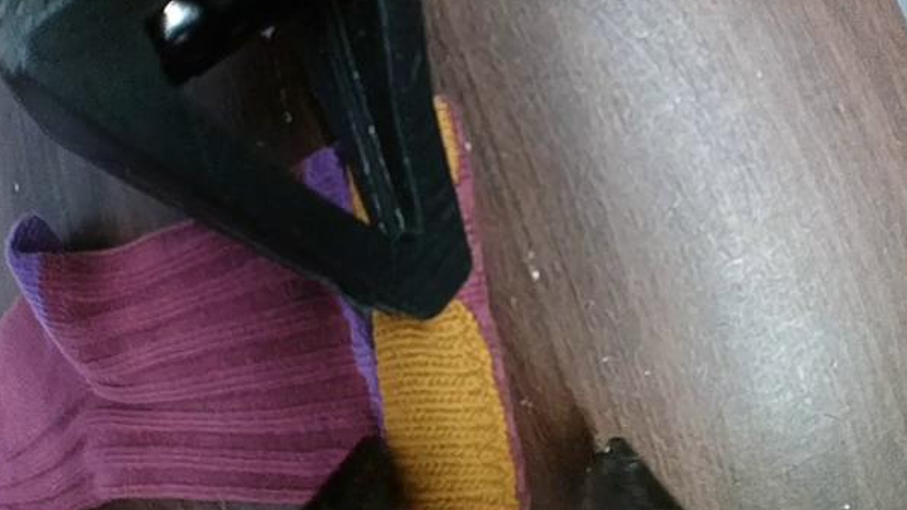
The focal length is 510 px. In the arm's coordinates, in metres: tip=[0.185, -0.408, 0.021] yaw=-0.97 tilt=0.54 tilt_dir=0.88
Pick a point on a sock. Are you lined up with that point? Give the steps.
Sock: pixel (169, 365)
Where the gripper would land: (493, 463)
Gap right in the image: about -0.084 m
Gap up in the image: about 0.010 m
Image right, in the arm's axes = (cos(yaw), sin(yaw)) = (cos(-0.97), sin(-0.97)) = (0.565, -0.825)
Image up, in the arm's axes = (-sin(yaw), cos(yaw)) = (0.825, 0.565)
Move = gap right * image right + gap up * image up = -0.084 * (0.565, -0.825) + 0.010 * (0.825, 0.565) = (-0.039, 0.075) m
Target = tip + move = (0.185, -0.408) + (-0.039, 0.075) = (0.146, -0.333) m
Distance to move = sqrt((-0.039)^2 + 0.075^2) = 0.085 m
Lined up (within 0.02 m)? 0.085 >= 0.02, so no
